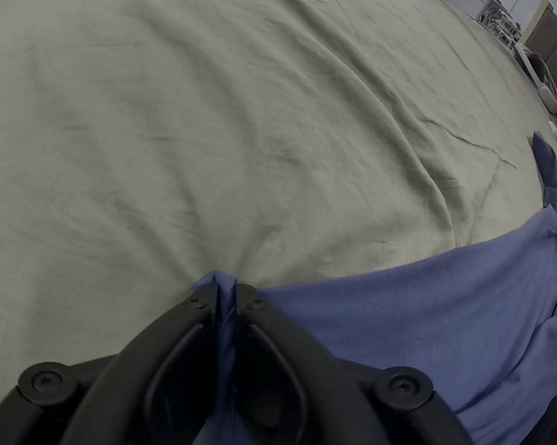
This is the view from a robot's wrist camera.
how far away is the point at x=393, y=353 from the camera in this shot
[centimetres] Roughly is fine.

12

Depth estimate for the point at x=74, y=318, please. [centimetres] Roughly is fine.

8

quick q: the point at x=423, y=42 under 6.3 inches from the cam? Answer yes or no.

No

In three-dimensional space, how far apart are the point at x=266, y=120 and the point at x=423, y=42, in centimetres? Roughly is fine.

28

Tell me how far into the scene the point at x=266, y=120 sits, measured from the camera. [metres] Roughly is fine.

0.12

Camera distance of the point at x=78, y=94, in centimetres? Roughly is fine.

10

